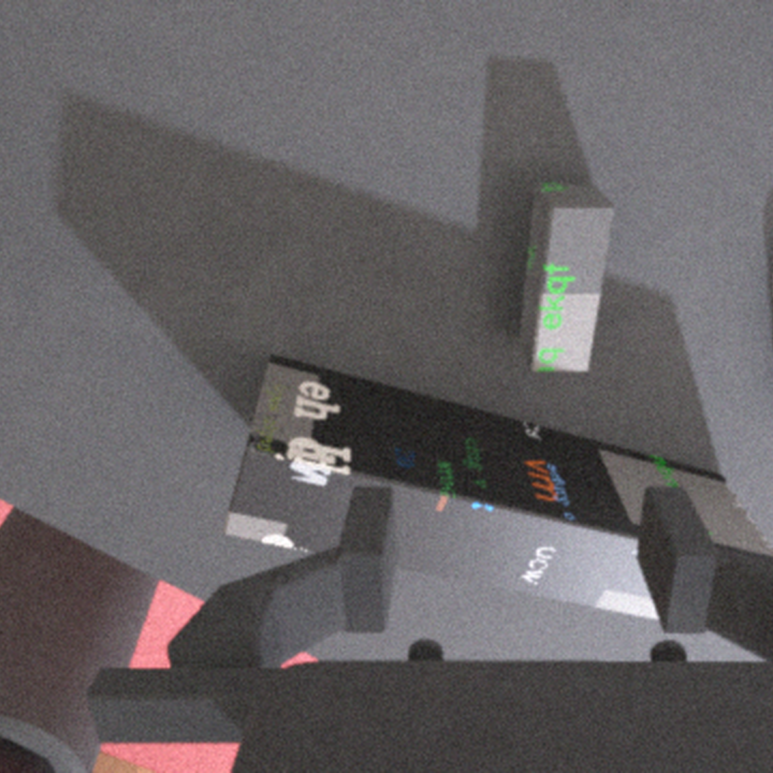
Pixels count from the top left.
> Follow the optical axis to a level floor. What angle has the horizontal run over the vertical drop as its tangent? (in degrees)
Around 31 degrees
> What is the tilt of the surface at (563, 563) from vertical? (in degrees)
Around 90 degrees
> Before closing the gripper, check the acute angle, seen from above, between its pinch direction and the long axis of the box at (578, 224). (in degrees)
Around 87 degrees
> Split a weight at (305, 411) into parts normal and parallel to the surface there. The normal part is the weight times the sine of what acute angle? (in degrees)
Around 0 degrees
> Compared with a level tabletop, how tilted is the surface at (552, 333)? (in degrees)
Around 0 degrees
